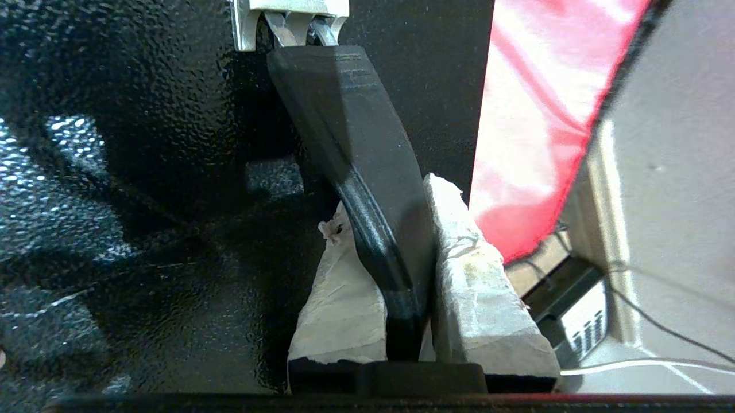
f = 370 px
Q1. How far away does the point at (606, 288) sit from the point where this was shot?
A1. Roughly 53.7 cm from the viewpoint.

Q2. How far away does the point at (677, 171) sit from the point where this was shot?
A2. Roughly 31.9 cm from the viewpoint.

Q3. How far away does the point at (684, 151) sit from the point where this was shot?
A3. Roughly 30.0 cm from the viewpoint.

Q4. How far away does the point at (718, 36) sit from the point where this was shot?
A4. Roughly 23.1 cm from the viewpoint.

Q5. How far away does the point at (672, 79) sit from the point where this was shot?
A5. Roughly 27.0 cm from the viewpoint.

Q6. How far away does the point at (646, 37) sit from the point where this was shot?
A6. Roughly 26.4 cm from the viewpoint.

